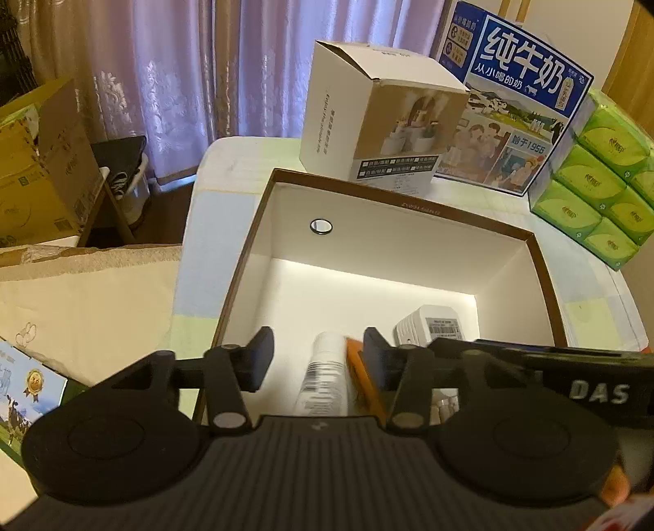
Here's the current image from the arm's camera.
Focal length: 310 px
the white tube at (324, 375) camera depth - 224 mm
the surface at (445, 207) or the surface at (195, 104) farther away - the surface at (195, 104)
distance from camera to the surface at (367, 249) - 286 mm
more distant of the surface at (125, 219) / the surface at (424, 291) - the surface at (125, 219)
